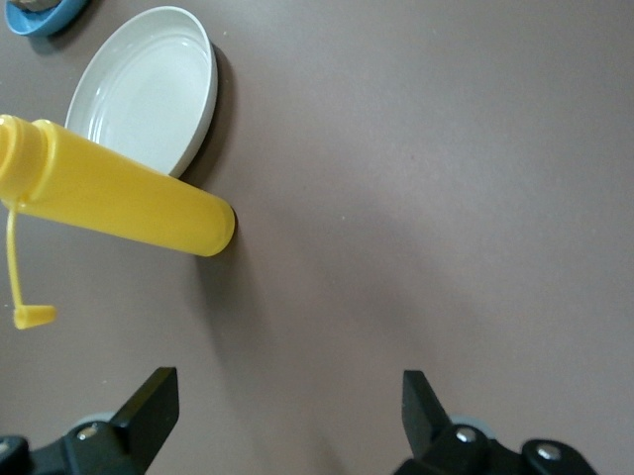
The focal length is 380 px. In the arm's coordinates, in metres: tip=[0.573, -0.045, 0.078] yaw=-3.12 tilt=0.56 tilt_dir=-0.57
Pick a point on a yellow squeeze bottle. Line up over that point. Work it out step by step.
Yellow squeeze bottle: pixel (60, 177)
Where the gripper would land: (361, 357)
Gap right in the image ≈ -0.095 m
Gap up in the image ≈ 0.091 m
Image right, in the arm's axes = (cos(yaw), sin(yaw)) = (cos(-3.12), sin(-3.12)) = (-1.000, -0.022)
Image up, in the arm's axes = (-sin(yaw), cos(yaw)) = (0.022, -1.000)
Move = gap right × image right + gap up × image up = -0.095 × (-1.000, -0.022) + 0.091 × (0.022, -1.000) = (0.097, -0.089) m
Goal = tip + move = (0.573, -0.045) + (0.097, -0.089) = (0.670, -0.134) m
Length of the move = √(0.097² + (-0.089)²) = 0.132 m
Lined up before the move (within 0.02 m)? 0.132 ≥ 0.02, so no
